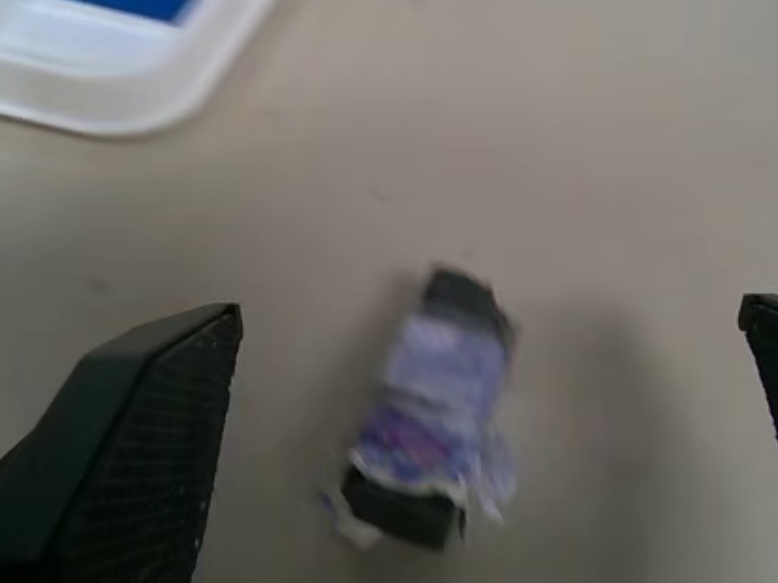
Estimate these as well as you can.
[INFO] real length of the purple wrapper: 1.6 inches
